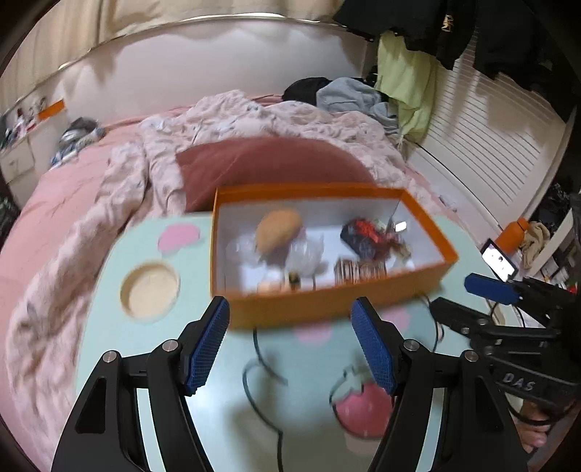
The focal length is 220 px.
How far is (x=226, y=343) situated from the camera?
18.0 centimetres

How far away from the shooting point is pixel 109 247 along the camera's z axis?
0.331 m

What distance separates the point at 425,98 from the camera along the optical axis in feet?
2.120

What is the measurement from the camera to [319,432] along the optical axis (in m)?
0.130

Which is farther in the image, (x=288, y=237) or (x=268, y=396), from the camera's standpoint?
(x=288, y=237)

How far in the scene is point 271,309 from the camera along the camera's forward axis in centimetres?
16.4

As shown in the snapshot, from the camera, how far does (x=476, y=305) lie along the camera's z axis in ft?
0.724

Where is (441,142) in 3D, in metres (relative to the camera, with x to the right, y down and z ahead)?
(0.613, -0.404, 0.676)

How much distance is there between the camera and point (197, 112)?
0.697m

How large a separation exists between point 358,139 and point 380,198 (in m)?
0.594

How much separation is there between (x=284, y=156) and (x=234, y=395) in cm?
29.9

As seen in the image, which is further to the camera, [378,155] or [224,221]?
[378,155]

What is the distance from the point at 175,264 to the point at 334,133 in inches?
28.38

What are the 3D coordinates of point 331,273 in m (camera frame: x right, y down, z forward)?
(0.047, 0.034, 0.243)

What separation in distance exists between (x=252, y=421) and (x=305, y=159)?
32.1 centimetres

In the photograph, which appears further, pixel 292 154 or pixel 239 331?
pixel 292 154

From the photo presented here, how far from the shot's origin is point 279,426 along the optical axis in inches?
5.24

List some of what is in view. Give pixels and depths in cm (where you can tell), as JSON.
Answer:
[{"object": "orange box", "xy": [326, 305], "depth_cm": 17.5}, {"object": "dark red pillow", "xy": [268, 163], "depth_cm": 29.9}, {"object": "thin black cable", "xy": [256, 349]}, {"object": "orange bottle", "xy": [512, 232]}, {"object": "dark red packet", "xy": [367, 236], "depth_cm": 25.2}, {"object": "clear plastic bag", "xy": [305, 254]}]
